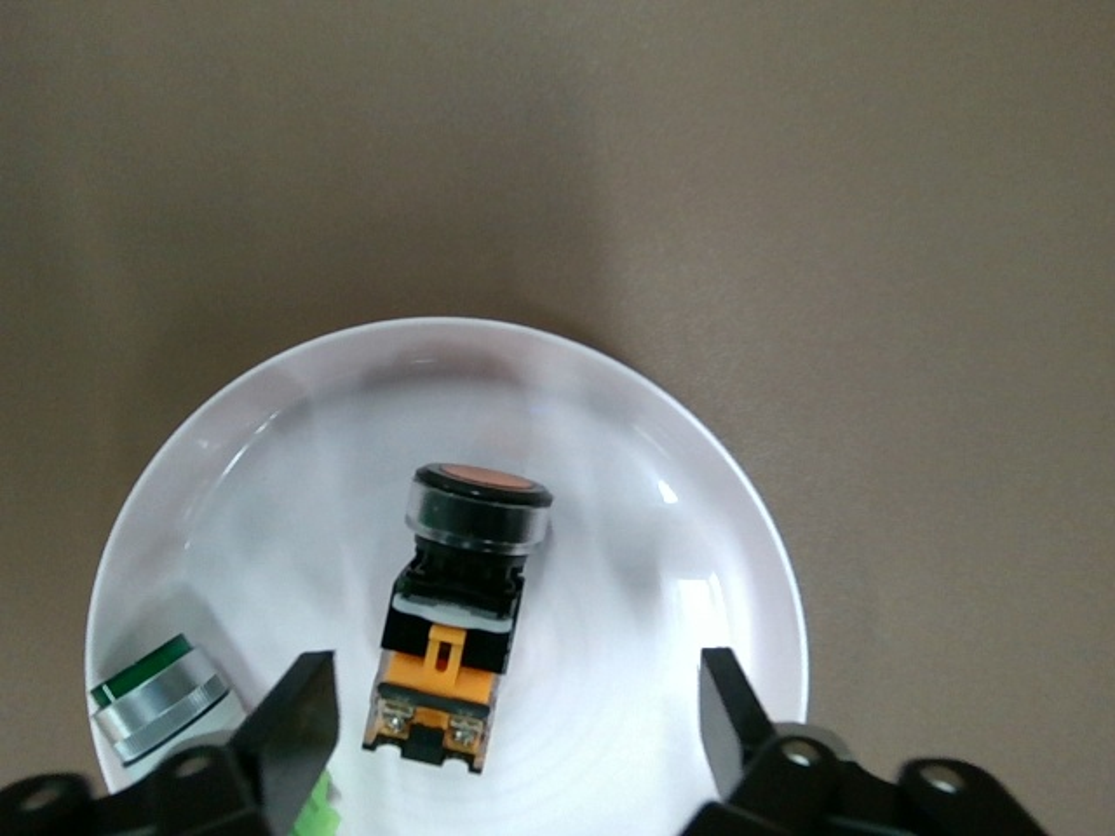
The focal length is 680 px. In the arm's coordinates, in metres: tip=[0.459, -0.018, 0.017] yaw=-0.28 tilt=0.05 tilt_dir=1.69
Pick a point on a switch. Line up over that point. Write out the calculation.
Switch: at (459, 610)
Spot straight below the gripper: (522, 636)
Error right in the picture ~ -0.012 m
Error up in the picture ~ 0.019 m
Picture right, in the arm's axes = (cos(yaw), sin(yaw)) = (cos(-0.28), sin(-0.28)) = (0.961, -0.276)
Picture up, in the arm's axes = (-sin(yaw), cos(yaw)) = (0.276, 0.961)
Move = error right * picture right + error up * picture up = -0.012 * (0.961, -0.276) + 0.019 * (0.276, 0.961) = (-0.006, 0.022) m
Goal = tip + move = (0.459, -0.018) + (-0.006, 0.022) = (0.453, 0.004) m
Length of the move = sqrt((-0.006)**2 + 0.022**2) = 0.023 m
Already lined up (within 0.02 m)? 0.023 >= 0.02, so no
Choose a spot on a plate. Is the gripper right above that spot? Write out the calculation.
Plate: at (671, 559)
Spot straight below the gripper: (522, 636)
Error right in the picture ~ 0.040 m
Error up in the picture ~ 0.022 m
Picture right, in the arm's axes = (cos(yaw), sin(yaw)) = (cos(-0.28), sin(-0.28)) = (0.961, -0.276)
Picture up, in the arm's axes = (-sin(yaw), cos(yaw)) = (0.276, 0.961)
Move = error right * picture right + error up * picture up = 0.040 * (0.961, -0.276) + 0.022 * (0.276, 0.961) = (0.045, 0.010) m
Goal = tip + move = (0.459, -0.018) + (0.045, 0.010) = (0.504, -0.008) m
Length of the move = sqrt(0.045**2 + 0.010**2) = 0.046 m
Lined up (within 0.02 m)? 0.046 >= 0.02, so no
